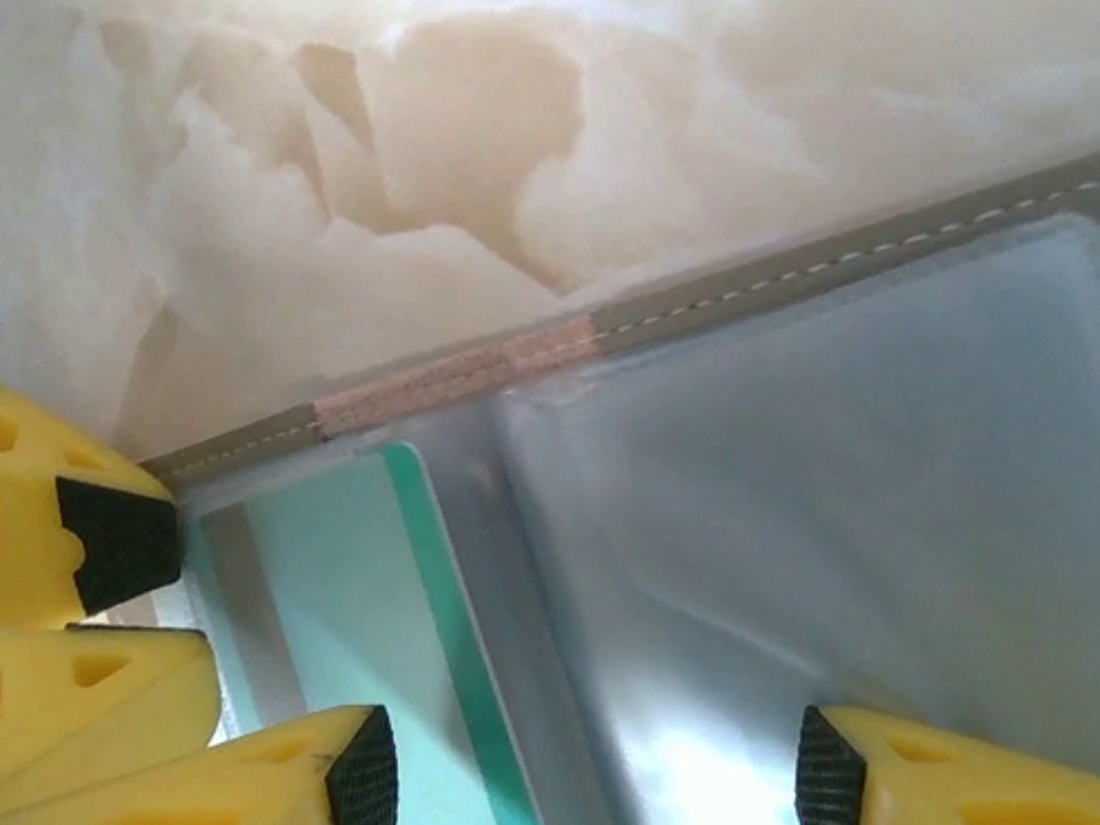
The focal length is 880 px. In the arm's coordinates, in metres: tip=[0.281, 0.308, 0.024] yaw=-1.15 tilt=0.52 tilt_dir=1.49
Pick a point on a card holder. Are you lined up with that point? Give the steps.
Card holder: at (947, 465)
Going straight down, the gripper lands at: (648, 694)
Error right in the image ≈ 0.031 m
Error up in the image ≈ 0.031 m
Image right, in the arm's axes = (cos(yaw), sin(yaw)) = (cos(-1.15), sin(-1.15)) = (0.408, -0.913)
Image up, in the arm's axes = (-sin(yaw), cos(yaw)) = (0.913, 0.408)
Move = error right × image right + error up × image up = 0.031 × (0.408, -0.913) + 0.031 × (0.913, 0.408) = (0.041, -0.016) m
Goal = tip + move = (0.281, 0.308) + (0.041, -0.016) = (0.322, 0.292) m
Length of the move = √(0.041² + (-0.016)²) = 0.044 m
Lined up (within 0.02 m)? 0.044 ≥ 0.02, so no
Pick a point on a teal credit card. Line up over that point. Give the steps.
Teal credit card: at (325, 581)
Going straight down, the gripper lands at: (648, 694)
Error right in the image ≈ -0.043 m
Error up in the image ≈ 0.008 m
Image right, in the arm's axes = (cos(yaw), sin(yaw)) = (cos(-1.15), sin(-1.15)) = (0.408, -0.913)
Image up, in the arm's axes = (-sin(yaw), cos(yaw)) = (0.913, 0.408)
Move = error right × image right + error up × image up = -0.043 × (0.408, -0.913) + 0.008 × (0.913, 0.408) = (-0.010, 0.043) m
Goal = tip + move = (0.281, 0.308) + (-0.010, 0.043) = (0.271, 0.351) m
Length of the move = √((-0.010)² + 0.043²) = 0.044 m
Already lined up (within 0.02 m)? 0.044 ≥ 0.02, so no
